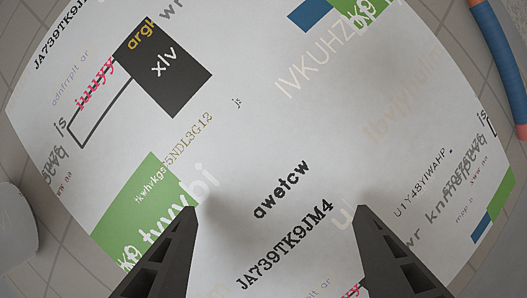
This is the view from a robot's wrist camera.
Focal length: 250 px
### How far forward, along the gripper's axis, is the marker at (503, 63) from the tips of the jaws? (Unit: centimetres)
4.2 cm

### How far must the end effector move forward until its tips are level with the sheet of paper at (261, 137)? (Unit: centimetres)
2.4 cm

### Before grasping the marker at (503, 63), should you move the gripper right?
yep

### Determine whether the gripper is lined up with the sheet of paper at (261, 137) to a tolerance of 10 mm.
nope

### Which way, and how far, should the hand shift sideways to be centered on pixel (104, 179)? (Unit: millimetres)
left: 83 mm

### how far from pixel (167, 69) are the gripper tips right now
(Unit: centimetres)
7.9 cm

